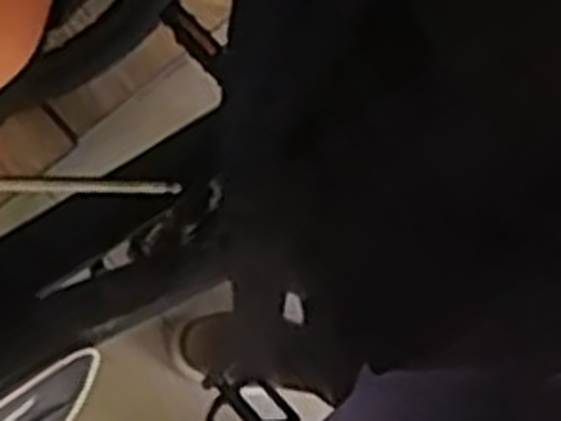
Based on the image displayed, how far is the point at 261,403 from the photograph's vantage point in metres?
1.31

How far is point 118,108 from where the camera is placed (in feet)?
2.37

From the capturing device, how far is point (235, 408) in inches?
51.32

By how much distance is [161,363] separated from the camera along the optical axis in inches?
58.90

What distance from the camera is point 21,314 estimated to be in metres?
0.66

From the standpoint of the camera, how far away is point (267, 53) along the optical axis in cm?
54.1

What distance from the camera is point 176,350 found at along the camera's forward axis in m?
1.44

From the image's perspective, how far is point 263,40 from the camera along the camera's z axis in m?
0.54

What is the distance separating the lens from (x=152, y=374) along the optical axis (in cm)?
150.2
